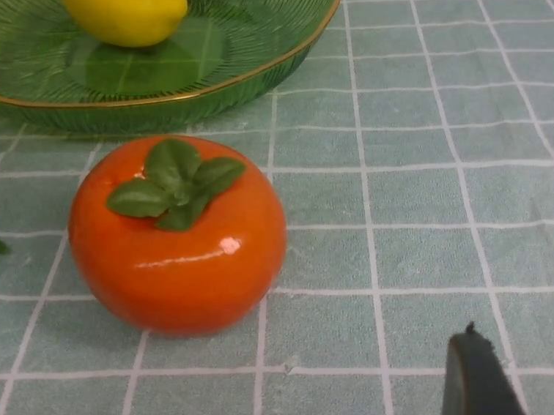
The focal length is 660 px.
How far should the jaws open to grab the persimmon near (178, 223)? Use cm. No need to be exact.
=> 8
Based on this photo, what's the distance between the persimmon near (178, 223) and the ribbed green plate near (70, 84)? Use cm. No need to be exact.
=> 22
